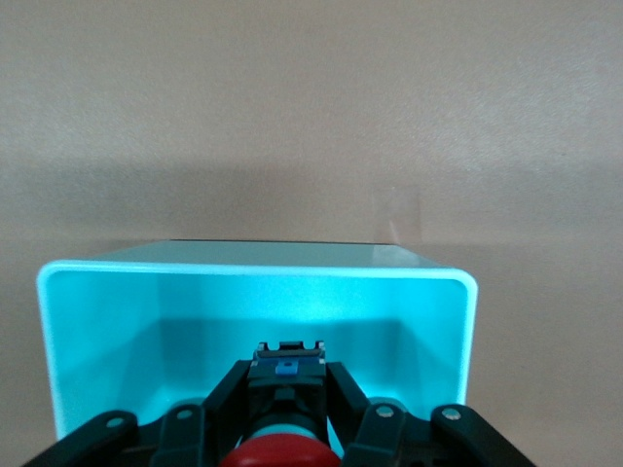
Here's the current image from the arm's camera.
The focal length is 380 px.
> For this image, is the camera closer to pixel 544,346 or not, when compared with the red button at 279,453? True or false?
false
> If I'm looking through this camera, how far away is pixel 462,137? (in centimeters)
I'd estimate 18.0 cm.
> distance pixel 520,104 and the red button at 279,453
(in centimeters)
About 17.9 cm, straight-line.
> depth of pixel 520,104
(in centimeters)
Approximately 17.7 cm.
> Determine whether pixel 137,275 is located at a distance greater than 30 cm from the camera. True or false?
false
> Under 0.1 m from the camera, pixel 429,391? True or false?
false
